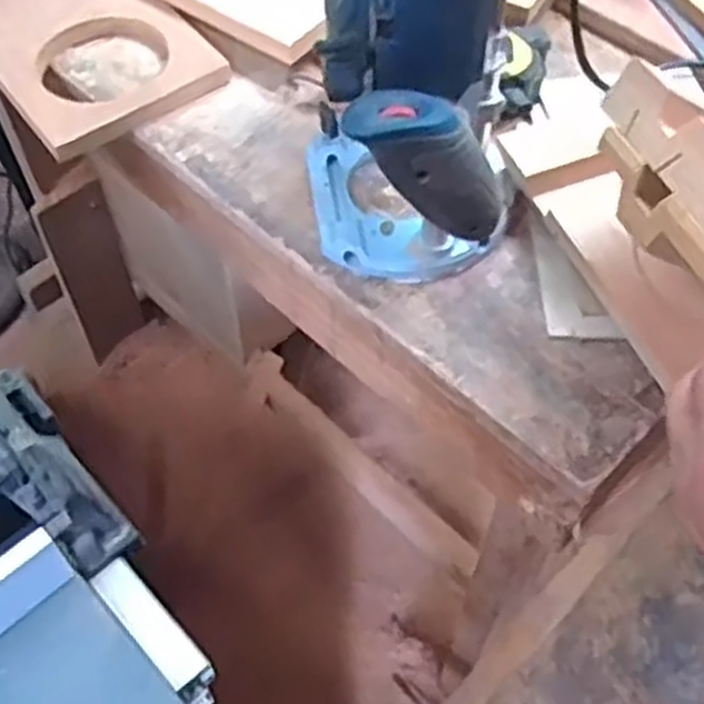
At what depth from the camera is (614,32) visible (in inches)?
31.38

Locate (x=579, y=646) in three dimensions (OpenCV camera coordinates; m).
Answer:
(0.333, 0.431, 1.312)

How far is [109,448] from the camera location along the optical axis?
159.9cm

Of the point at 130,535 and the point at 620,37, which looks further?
the point at 620,37

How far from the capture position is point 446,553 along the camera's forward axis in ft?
3.981

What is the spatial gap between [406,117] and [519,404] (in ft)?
0.728

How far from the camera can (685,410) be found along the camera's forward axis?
38.3 cm

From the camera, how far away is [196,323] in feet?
4.571

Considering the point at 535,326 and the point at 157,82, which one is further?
the point at 157,82

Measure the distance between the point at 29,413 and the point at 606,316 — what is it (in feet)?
1.327

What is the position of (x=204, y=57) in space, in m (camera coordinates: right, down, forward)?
(-0.134, -0.267, 0.792)

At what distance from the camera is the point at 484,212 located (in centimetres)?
50.8

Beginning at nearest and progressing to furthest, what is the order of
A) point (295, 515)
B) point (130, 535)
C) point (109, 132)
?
point (130, 535) < point (109, 132) < point (295, 515)

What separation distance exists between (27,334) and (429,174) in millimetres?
1211

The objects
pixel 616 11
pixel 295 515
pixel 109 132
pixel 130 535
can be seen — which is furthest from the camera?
pixel 295 515

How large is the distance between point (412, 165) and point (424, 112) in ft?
0.091

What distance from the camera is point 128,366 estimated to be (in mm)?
1583

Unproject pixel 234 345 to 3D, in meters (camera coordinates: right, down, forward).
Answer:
(-0.178, -0.010, 1.330)

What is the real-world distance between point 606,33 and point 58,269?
92.4 centimetres

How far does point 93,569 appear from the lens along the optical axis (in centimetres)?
52.6

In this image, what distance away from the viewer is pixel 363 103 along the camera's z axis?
1.549ft

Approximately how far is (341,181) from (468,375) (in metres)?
0.194

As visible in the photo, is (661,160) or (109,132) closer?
(661,160)
